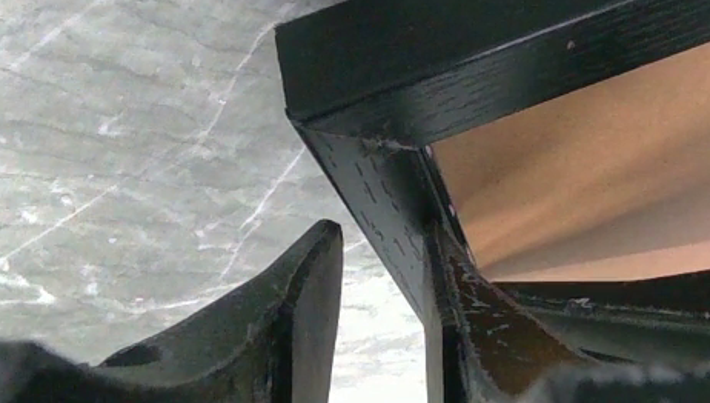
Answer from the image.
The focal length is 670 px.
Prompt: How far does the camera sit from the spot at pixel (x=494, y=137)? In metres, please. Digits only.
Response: 0.135

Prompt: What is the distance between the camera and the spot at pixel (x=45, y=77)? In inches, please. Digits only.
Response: 5.0

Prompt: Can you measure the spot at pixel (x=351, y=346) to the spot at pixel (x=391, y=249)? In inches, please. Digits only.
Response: 4.3

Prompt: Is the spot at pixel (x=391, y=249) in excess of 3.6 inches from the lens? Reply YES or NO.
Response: YES.

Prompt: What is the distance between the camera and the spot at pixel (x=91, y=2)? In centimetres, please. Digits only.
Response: 11.4

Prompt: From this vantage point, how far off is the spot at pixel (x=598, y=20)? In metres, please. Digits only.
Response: 0.105

